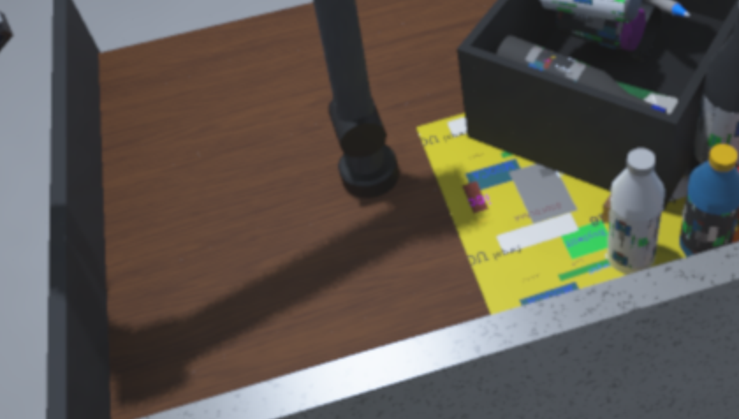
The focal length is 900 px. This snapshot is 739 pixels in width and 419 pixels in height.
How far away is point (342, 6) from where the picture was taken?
1003mm

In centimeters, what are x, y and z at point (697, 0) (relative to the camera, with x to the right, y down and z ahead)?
(50.9, -32.5, 133.8)

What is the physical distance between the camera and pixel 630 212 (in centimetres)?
99.7

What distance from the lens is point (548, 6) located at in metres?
1.223

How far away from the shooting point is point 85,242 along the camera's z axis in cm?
118.6

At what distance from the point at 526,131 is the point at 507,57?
0.335 feet

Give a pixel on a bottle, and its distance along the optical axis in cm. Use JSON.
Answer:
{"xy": [636, 215], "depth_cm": 99.8}

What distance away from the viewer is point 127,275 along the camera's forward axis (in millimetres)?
1227

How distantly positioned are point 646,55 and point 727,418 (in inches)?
33.73

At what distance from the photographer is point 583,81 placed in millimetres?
1122

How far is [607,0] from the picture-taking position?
1155 millimetres

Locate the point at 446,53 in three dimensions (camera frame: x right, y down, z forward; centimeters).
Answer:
(12.0, -24.3, 139.4)

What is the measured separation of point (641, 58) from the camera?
129.4cm
